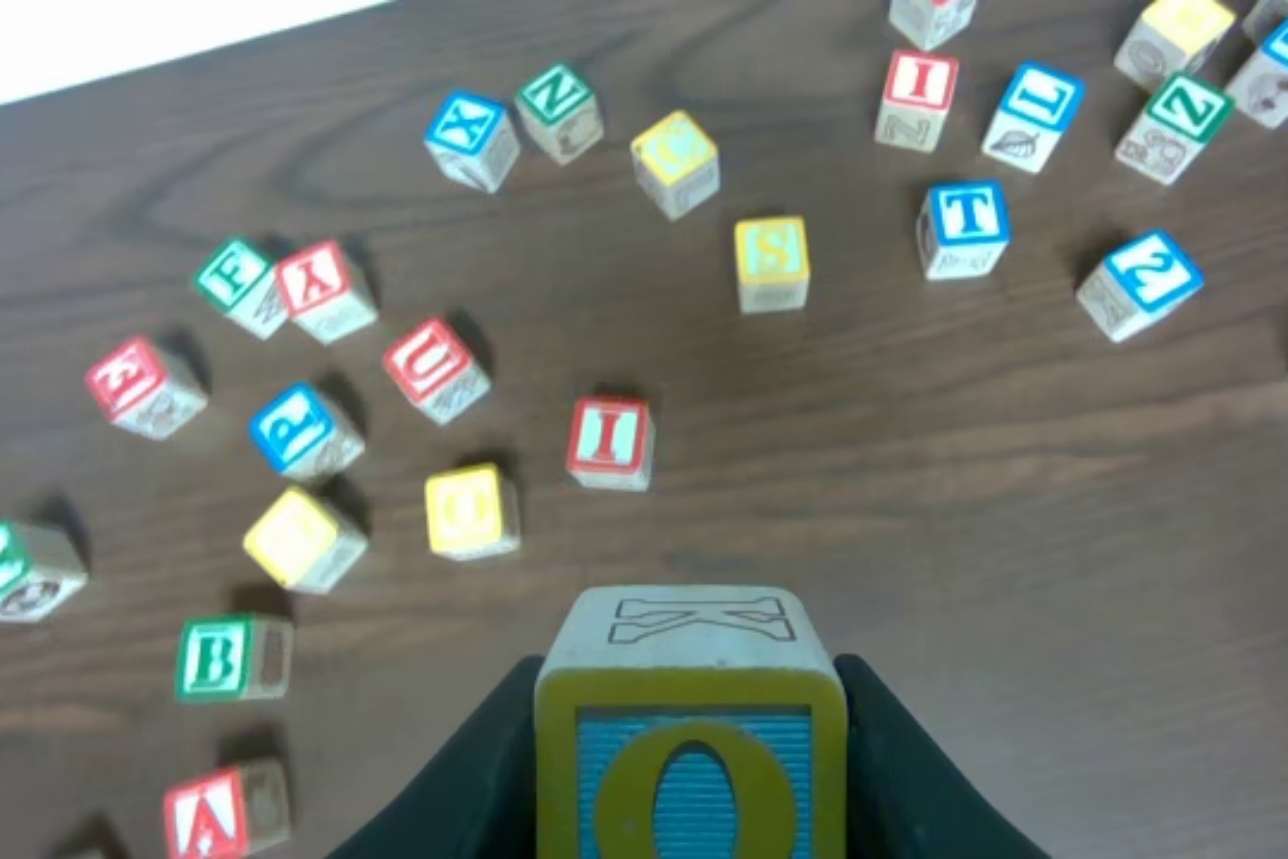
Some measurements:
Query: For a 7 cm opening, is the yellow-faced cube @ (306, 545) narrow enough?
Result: Yes
